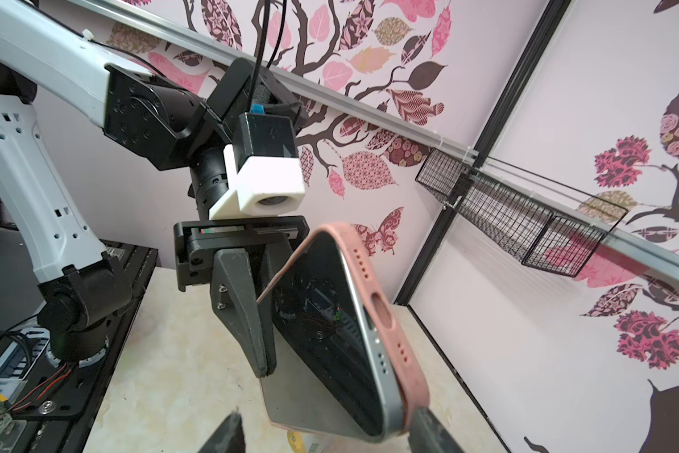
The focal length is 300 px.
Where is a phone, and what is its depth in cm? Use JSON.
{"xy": [322, 283], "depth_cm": 11.9}
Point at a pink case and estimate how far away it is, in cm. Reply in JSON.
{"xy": [408, 373], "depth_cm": 9.5}
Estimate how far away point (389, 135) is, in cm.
74.2
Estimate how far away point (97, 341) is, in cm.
42.1
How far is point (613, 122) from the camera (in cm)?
56.4
